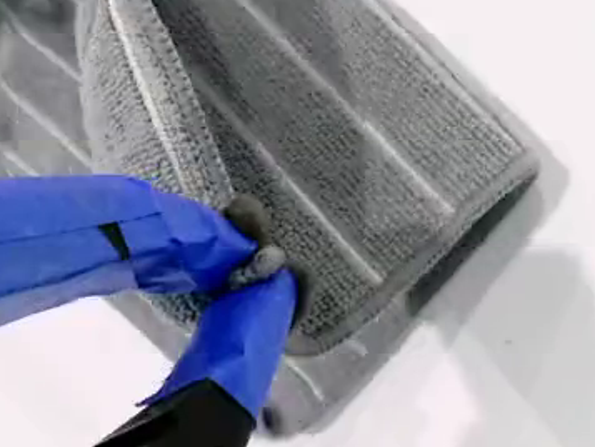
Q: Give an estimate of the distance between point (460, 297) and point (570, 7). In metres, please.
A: 0.087 m.
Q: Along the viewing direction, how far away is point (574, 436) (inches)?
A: 8.0 in.
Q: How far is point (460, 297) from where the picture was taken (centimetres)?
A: 22.0 cm.
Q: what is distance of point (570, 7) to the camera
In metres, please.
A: 0.192 m.
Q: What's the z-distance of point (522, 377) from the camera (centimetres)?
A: 21.1 cm.
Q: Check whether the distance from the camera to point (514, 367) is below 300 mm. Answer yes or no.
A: Yes.
